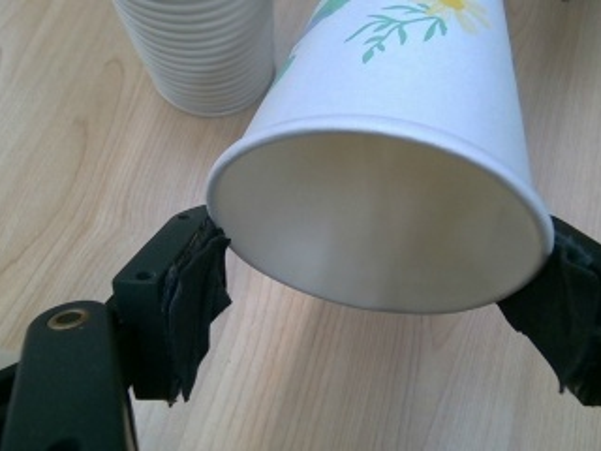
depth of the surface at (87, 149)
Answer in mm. about 225 millimetres
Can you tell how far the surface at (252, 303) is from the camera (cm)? about 20.9 centimetres
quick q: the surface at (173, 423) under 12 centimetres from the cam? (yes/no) no
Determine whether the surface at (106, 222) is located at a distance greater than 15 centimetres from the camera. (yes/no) yes
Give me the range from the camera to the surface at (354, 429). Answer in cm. about 19.6 centimetres
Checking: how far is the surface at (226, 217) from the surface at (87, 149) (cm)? about 17.3 centimetres
